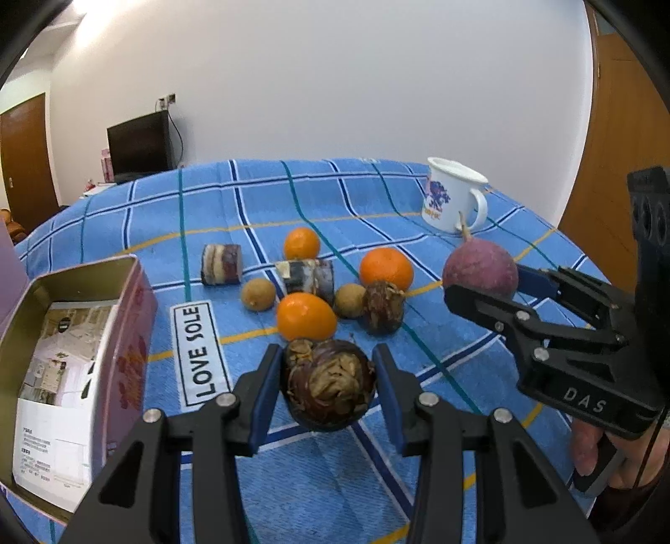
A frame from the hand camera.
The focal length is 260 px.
> Could you estimate how far the surface at (318,442) is from the camera? Round it.
12 cm
> What's the range from the camera to the surface at (440,138)? Round it.
101 cm
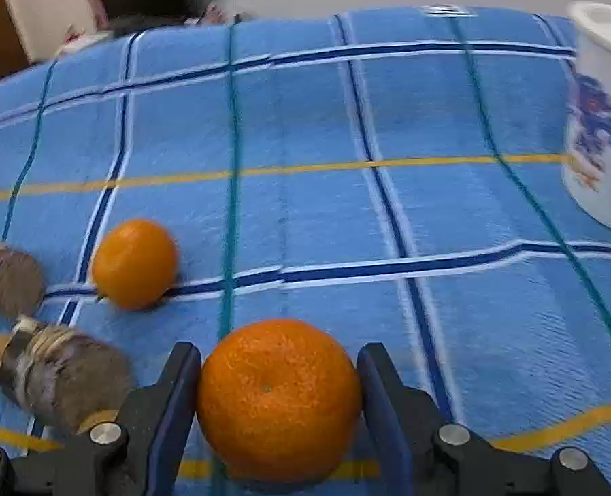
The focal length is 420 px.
> Could you estimate how far the surface at (564,301) is from the camera? Round it.
14 cm
> What's the range from the camera to the surface at (322,271)? Round it.
17 cm
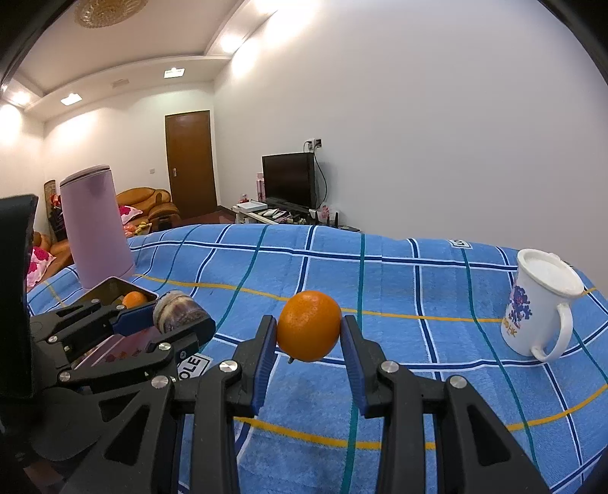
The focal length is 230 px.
> Could you estimate how far the surface at (434,164) is from the camera? Round it.
102 cm
> What's the range from the camera to the surface at (338,180)? Round it.
163 cm
